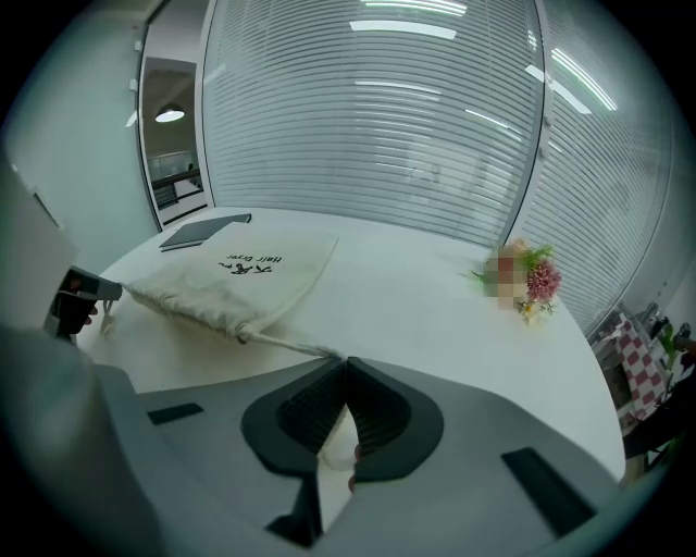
1. Report the depth value at the bag. (Unit: cm) Just the number. Answer 'skip' if you can't see it.
18.7
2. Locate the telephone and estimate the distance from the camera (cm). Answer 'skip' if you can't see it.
skip
